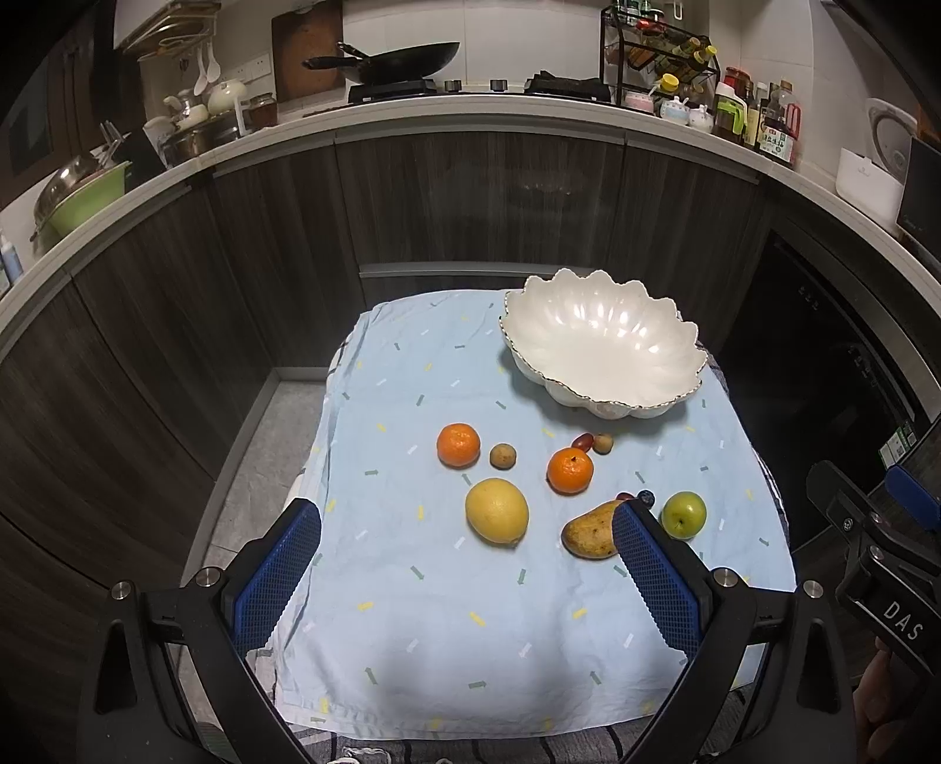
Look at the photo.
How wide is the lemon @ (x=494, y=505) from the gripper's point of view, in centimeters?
Just about 5.4 cm.
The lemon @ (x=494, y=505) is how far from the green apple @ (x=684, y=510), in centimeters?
Roughly 18.5 cm in a straight line.
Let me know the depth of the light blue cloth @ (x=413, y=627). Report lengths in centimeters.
The light blue cloth @ (x=413, y=627) sits about 26.4 cm away.
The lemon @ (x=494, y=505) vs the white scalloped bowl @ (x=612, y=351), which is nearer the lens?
The lemon is nearer.
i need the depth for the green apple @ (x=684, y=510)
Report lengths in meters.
That's 0.289 m.
